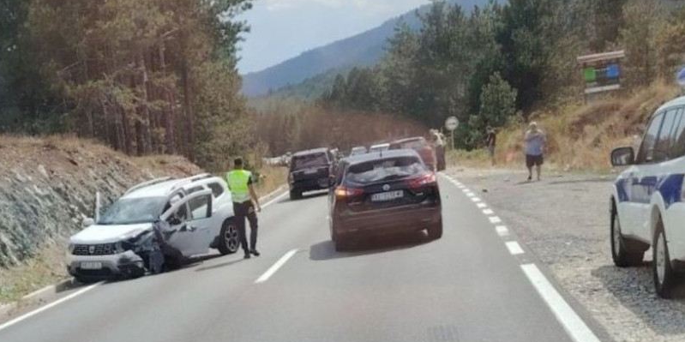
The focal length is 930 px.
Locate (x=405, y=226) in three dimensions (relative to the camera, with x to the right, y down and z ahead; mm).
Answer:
(1041, 915, 15203)

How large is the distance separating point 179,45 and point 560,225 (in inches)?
1147

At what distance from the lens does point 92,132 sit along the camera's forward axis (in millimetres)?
34510

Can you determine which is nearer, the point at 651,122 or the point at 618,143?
the point at 651,122

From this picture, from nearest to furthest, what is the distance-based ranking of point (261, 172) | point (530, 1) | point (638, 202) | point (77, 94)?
point (638, 202) → point (77, 94) → point (261, 172) → point (530, 1)

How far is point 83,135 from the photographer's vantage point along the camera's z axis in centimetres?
3467

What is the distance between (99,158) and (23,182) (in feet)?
20.9

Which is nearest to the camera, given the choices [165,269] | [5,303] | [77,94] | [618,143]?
[5,303]

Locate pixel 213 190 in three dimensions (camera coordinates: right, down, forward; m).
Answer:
(-2.63, 0.40, 18.93)

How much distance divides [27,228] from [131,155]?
690 inches

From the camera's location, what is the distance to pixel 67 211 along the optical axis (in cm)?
2138

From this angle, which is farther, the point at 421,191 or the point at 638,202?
the point at 421,191

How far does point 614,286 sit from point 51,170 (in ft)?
53.2

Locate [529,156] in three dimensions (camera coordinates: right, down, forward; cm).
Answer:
(569, -44, 2821)

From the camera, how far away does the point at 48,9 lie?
101 ft

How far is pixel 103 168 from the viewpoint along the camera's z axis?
2605 cm

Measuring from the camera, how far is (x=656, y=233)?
8480 mm

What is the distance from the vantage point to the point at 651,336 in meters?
7.14

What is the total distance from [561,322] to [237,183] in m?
9.48

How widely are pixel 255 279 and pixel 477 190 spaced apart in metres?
15.1

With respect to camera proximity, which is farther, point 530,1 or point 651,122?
point 530,1

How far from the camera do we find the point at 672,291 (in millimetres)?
8431

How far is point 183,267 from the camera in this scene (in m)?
17.2
